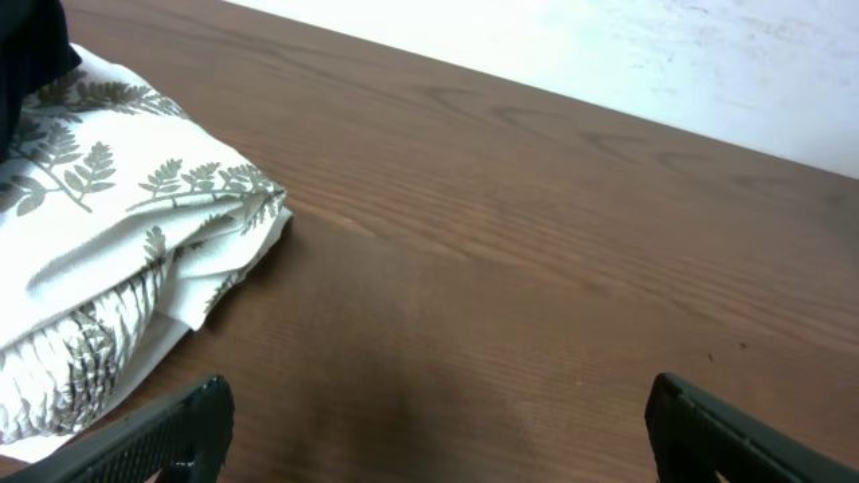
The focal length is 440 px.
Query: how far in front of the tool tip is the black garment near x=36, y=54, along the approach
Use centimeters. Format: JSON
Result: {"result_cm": 10.0}
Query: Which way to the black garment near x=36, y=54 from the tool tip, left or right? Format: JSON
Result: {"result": "left"}
